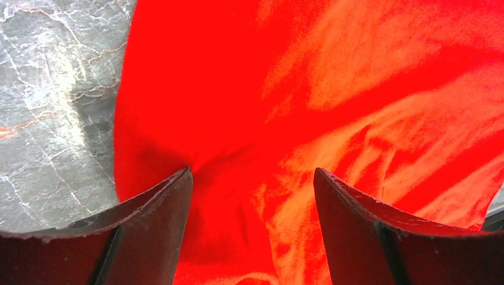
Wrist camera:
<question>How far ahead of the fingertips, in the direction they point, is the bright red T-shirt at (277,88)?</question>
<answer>about 1.7 inches</answer>
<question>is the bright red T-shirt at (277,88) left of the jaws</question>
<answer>nope</answer>
